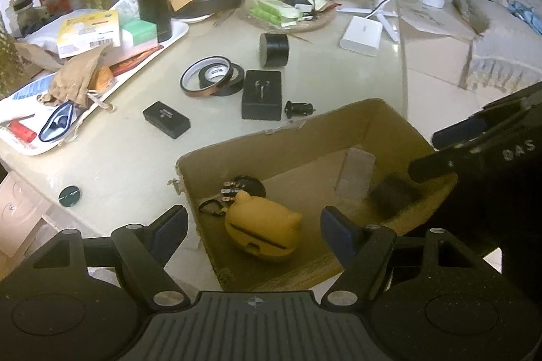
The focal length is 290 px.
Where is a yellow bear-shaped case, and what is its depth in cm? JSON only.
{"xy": [263, 230], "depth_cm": 22.9}
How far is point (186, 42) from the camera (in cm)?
56.9
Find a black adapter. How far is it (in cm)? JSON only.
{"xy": [262, 94], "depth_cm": 38.8}
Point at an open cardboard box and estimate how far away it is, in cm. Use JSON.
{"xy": [296, 133], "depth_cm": 29.5}
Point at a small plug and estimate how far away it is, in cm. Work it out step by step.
Pixel: (298, 109)
Endpoints: (284, 109), (314, 109)
Span in the image = 314 - 284 = 30 px
Physical span ≈ 4.2 cm
Distance = focal length · physical span / span in the image = 290 · 4.2 / 30 = 40.6 cm
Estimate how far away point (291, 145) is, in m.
0.30
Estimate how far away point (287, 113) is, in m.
0.40
